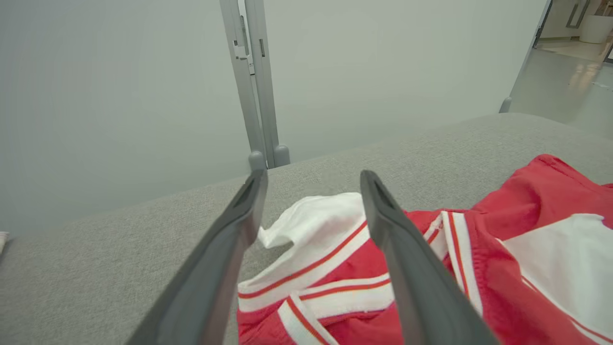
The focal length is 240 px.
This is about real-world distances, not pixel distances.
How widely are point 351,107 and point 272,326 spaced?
0.590m

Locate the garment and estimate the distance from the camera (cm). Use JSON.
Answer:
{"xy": [540, 191], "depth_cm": 23.0}

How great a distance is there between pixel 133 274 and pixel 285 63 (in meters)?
0.474

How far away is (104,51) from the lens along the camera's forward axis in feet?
1.315

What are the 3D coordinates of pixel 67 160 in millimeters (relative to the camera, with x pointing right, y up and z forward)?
(-491, 10, 462)

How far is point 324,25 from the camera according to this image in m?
0.514

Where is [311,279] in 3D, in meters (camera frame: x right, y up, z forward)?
(0.004, -0.086, 0.176)

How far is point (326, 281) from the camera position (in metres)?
0.175

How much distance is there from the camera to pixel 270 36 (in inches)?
19.24

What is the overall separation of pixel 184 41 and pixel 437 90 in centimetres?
71.0

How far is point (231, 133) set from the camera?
56.5 centimetres

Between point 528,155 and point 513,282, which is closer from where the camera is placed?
point 513,282

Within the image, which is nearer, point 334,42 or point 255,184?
point 255,184

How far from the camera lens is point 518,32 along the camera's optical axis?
0.738 m

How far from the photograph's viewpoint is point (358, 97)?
25.10 inches

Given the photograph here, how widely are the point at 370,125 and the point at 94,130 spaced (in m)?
0.669

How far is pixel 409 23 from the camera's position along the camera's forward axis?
0.582 m

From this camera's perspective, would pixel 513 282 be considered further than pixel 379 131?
No
